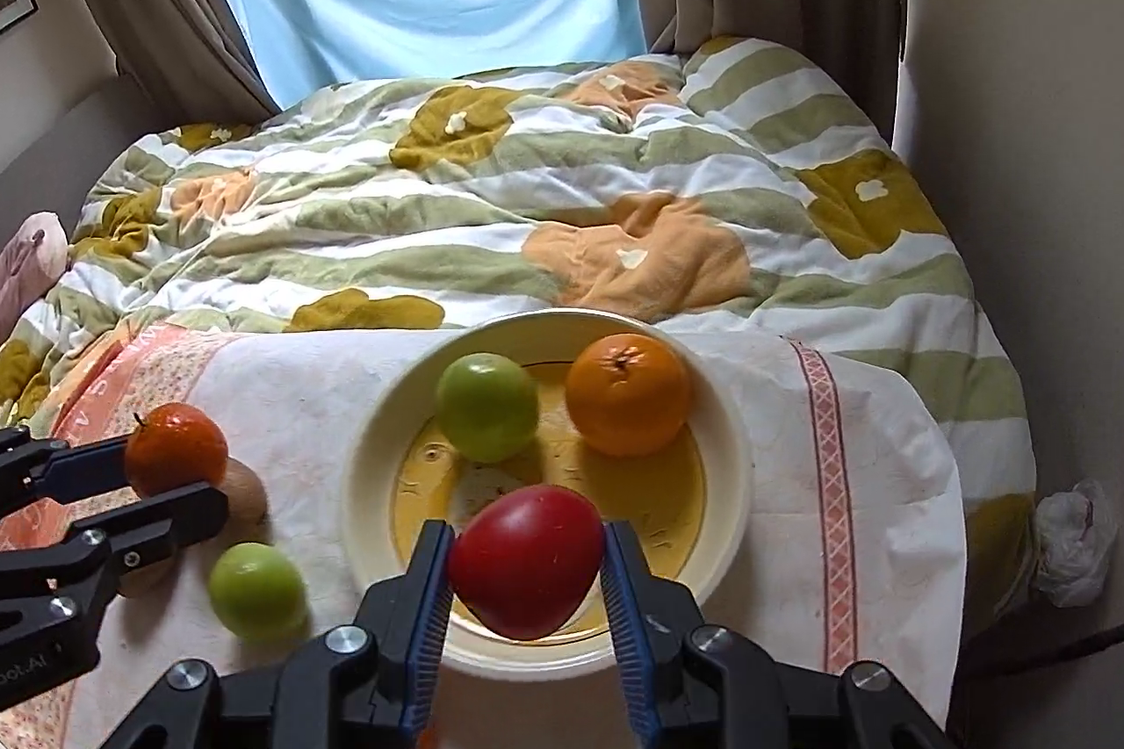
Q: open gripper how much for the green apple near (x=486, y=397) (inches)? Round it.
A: About 2 in
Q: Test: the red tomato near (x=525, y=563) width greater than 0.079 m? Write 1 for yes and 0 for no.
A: 0
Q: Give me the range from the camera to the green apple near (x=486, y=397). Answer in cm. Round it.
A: About 25 cm
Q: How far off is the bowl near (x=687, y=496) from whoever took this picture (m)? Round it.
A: About 0.25 m
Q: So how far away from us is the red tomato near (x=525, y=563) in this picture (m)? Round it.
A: About 0.10 m
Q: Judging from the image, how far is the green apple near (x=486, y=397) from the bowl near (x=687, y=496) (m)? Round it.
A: About 0.11 m
